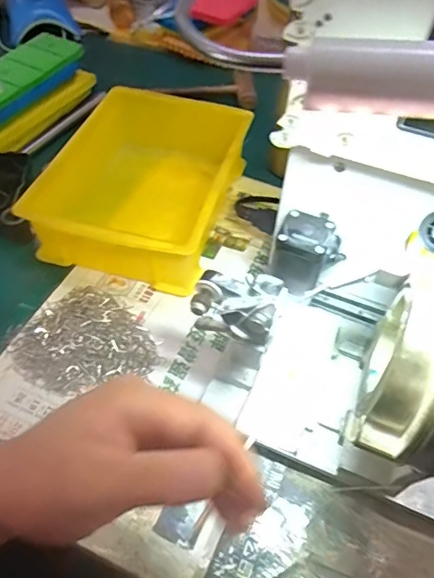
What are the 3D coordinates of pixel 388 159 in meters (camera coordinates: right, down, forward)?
(0.112, -0.085, 0.306)

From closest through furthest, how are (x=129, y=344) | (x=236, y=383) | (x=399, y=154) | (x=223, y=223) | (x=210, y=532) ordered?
(x=399, y=154)
(x=210, y=532)
(x=236, y=383)
(x=129, y=344)
(x=223, y=223)

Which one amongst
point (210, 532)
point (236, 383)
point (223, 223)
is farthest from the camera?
point (223, 223)

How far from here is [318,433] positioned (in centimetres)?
36.5

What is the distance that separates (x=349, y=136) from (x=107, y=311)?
26.8 cm

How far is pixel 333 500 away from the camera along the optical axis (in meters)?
0.355

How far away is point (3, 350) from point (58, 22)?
0.587 metres

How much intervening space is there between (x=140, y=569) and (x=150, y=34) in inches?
30.14

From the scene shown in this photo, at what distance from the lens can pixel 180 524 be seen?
34.2cm

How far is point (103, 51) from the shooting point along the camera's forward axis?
2.662ft

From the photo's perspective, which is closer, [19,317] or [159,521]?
[159,521]

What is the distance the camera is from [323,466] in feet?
1.159

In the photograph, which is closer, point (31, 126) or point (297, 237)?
point (297, 237)

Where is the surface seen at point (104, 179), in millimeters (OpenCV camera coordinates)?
(-131, -127, 542)

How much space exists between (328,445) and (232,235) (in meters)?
0.253

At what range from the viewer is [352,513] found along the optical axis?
0.348 metres

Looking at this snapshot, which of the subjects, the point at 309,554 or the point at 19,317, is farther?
the point at 19,317

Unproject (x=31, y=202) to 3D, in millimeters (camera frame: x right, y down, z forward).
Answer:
(-180, -85, 454)

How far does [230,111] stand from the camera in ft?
1.938

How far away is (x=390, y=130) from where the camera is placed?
0.972ft

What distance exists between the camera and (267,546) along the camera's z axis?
1.098ft

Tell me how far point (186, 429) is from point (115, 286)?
11.16 inches

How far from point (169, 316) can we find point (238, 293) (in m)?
0.153
